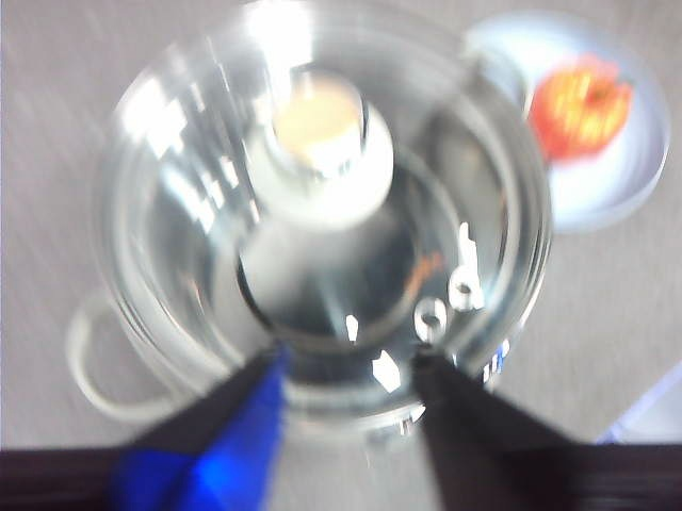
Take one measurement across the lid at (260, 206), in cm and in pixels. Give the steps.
Real size ≈ 24.8 cm
Edges: (101, 196), (549, 226)
Size in pixels = √((549 − 101)² + (226 − 196)²) = 449 px
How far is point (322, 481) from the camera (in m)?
0.345
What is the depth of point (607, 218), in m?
0.413
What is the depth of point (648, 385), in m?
0.365
